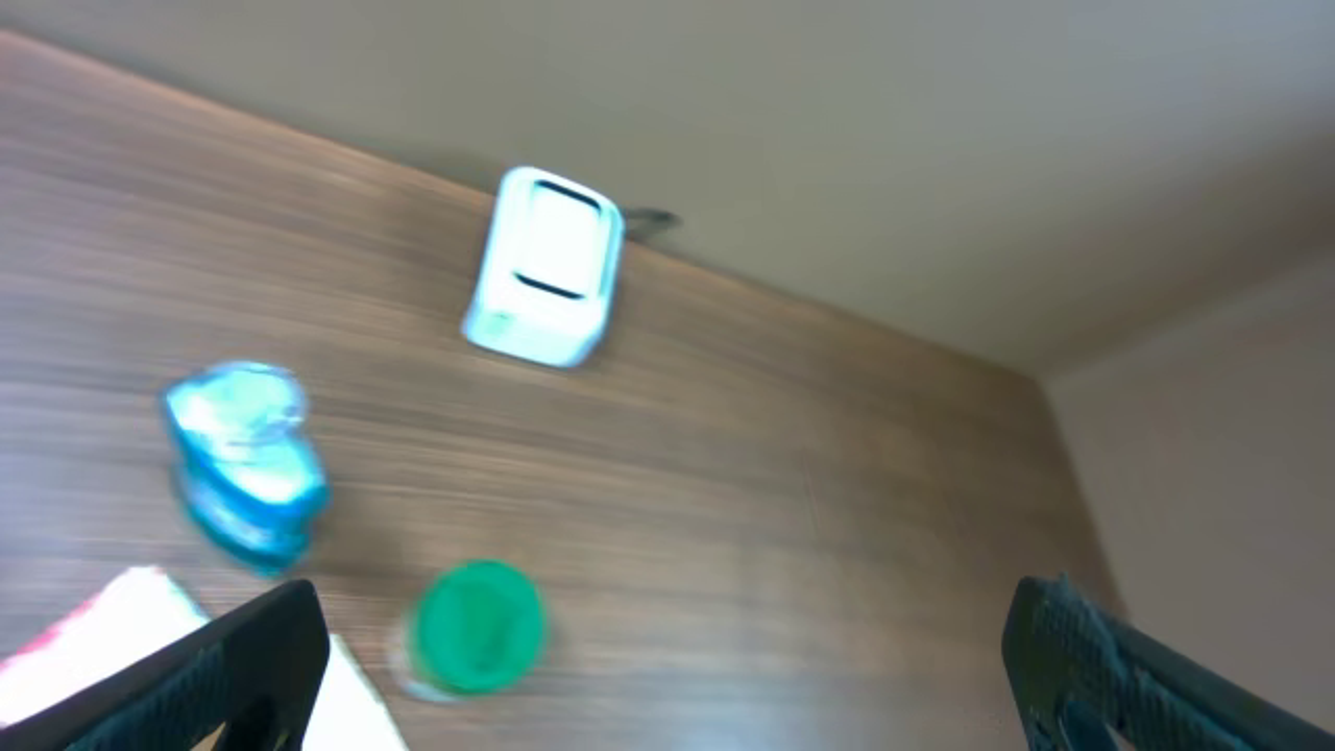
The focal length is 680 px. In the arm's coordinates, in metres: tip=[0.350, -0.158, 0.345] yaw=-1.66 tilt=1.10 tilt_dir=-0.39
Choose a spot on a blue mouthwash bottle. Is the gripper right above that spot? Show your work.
Blue mouthwash bottle: at (253, 489)
Spot straight below the gripper: (318, 747)
Error right in the picture ≈ -0.064 m
Error up in the picture ≈ 0.085 m
Picture right, in the arm's axes = (cos(yaw), sin(yaw)) = (cos(-1.66), sin(-1.66)) = (-0.089, -0.996)
Picture up, in the arm's axes = (-sin(yaw), cos(yaw)) = (0.996, -0.089)
Move = error right × picture right + error up × picture up = -0.064 × (-0.089, -0.996) + 0.085 × (0.996, -0.089) = (0.090, 0.056) m
New position = tip + move = (0.350, -0.158) + (0.090, 0.056) = (0.440, -0.102) m
Length of the move = √(0.090² + 0.056²) = 0.106 m
Lined up (within 0.02 m)? 0.106 ≥ 0.02, so no
